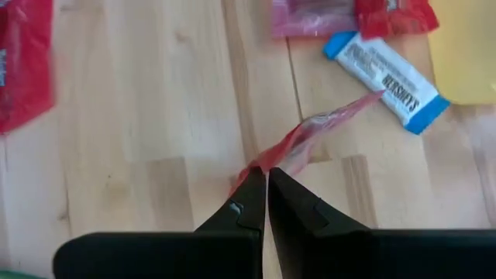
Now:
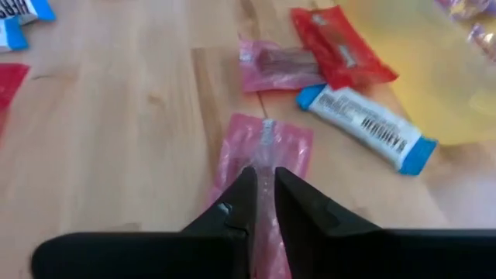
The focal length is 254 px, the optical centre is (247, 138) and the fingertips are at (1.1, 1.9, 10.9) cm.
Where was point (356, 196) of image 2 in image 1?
[359, 145]
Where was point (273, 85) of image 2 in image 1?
[303, 31]
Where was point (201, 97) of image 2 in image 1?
[230, 41]
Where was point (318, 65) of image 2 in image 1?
[355, 6]
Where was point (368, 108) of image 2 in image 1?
[393, 64]
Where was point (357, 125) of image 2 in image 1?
[378, 82]
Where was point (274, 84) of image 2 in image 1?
[304, 30]
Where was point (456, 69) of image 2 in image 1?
out of view
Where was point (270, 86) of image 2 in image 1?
[300, 32]
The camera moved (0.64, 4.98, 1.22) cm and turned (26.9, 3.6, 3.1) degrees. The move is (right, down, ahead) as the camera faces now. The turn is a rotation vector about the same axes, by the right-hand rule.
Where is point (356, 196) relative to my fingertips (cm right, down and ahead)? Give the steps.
Match in image 1: (359, 145)
Lens distortion: small
With the camera's turn undone = (359, 145) rotated by (-26.9, -3.6, -3.1) degrees = (357, 267)
Disparity in y = 267 - 196 = 71 px
Pixels from centre = 267 - 138 = 129 px
Depth = (focal length * move down - pixels from centre * move ahead) / disparity = (254 * 4.98 - 129 * 1.22) / 71 = (1264.92 - 157.38) / 71 = 1107.54 / 71 = 15.6 cm
Right of the camera = (x - centre x) * depth / focal length = (356 - 247) * 15.6 / 254 = 6.7 cm
Down from the camera = (y - centre y) * depth / focal length = (196 - 138) * 15.6 / 254 = 3.6 cm
From the fingertips = (right, down, depth) - fingertips = (6.7, 3.6, 15.6) - (1.1, 1.9, 10.9) = (5.6, 1.7, 4.7) cm
If I closed now, would that point be between the fingertips? no
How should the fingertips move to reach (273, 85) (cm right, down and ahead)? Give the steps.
Match in image 1: (303, 31)
Lens distortion: small
With the camera's turn undone = (303, 31) rotated by (-26.9, -3.6, -3.1) degrees = (280, 154)
Disparity in y = 154 - 85 = 69 px
Pixels from centre = 154 - 138 = 16 px
Depth = (focal length * move down - pixels from centre * move ahead) / disparity = (254 * 4.98 - 16 * 1.22) / 69 = (1264.92 - 19.52) / 69 = 1245.4 / 69 = 18.0 cm
Right of the camera = (x - centre x) * depth / focal length = (273 - 247) * 18.0 / 254 = 1.8 cm
Down from the camera = (y - centre y) * depth / focal length = (85 - 138) * 18.0 / 254 = -3.8 cm
From the fingertips = (right, down, depth) - fingertips = (1.8, -3.8, 18.0) - (1.1, 1.9, 10.9) = (0.7, -5.7, 7.1) cm
If I closed now, would that point be between the fingertips? no
